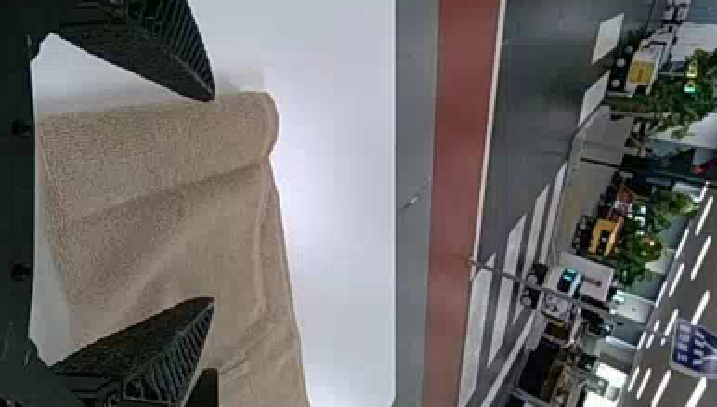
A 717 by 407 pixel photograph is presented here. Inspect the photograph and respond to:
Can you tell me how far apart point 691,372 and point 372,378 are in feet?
9.285

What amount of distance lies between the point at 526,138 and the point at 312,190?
412.6 cm

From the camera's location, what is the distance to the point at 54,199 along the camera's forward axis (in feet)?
0.822

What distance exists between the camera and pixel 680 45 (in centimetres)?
1158.0

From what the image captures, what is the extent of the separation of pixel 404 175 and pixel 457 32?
909 millimetres

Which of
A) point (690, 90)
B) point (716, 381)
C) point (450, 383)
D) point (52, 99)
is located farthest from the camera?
point (690, 90)

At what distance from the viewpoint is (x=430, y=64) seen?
85.45 inches

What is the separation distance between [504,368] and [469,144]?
528.6cm

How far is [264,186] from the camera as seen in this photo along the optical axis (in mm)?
385

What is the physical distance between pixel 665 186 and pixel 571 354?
20.143 ft

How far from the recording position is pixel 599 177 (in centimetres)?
937.2

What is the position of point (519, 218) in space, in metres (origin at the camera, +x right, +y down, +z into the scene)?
(1.937, 0.179, 4.782)

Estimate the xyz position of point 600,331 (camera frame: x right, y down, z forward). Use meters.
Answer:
(6.733, 3.565, 10.906)

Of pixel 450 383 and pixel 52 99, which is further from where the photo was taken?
pixel 450 383

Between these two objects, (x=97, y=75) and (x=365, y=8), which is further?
(x=365, y=8)

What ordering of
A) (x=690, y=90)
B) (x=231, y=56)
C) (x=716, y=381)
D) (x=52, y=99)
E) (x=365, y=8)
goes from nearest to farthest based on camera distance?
(x=52, y=99) → (x=231, y=56) → (x=365, y=8) → (x=716, y=381) → (x=690, y=90)

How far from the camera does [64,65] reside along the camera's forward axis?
261 mm

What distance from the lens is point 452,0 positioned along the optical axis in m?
2.177

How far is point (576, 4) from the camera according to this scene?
4.299 meters

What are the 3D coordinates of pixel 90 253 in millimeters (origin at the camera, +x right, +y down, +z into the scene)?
(-182, 34, 277)

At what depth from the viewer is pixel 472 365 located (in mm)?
4839

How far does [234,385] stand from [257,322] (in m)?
0.069
